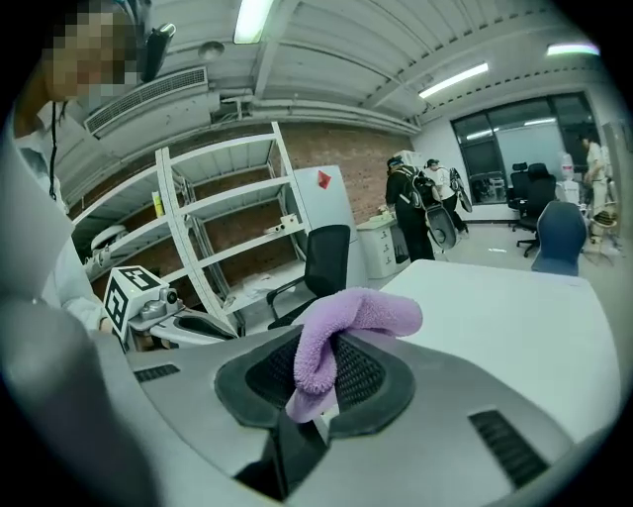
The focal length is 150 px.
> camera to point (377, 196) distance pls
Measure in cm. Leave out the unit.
259.5
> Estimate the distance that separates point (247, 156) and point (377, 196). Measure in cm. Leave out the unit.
224.0
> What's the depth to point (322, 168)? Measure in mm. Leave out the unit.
1392
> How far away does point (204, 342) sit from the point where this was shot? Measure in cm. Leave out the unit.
13.6
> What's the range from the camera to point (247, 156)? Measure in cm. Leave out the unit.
131.1
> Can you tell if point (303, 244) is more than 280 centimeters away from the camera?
nope
